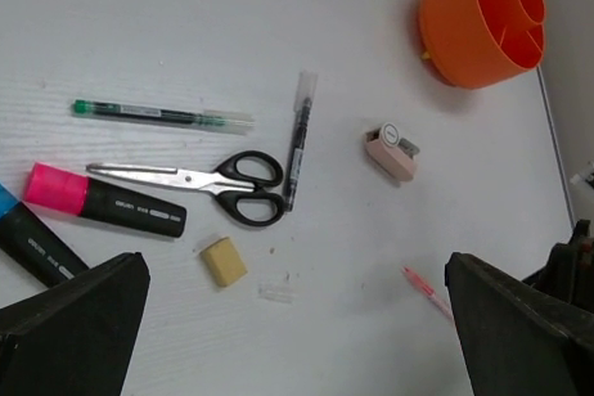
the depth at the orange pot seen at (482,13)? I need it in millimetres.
The camera is 529 millimetres from the orange pot seen at (482,13).
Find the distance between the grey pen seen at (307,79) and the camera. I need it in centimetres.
Somewhere near 48.3 centimetres.
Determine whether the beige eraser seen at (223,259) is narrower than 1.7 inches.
Yep
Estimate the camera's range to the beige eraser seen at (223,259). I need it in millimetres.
The beige eraser seen at (223,259) sits about 379 millimetres away.
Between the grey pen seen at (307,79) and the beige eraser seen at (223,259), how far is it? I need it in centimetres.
Roughly 20.3 centimetres in a straight line.
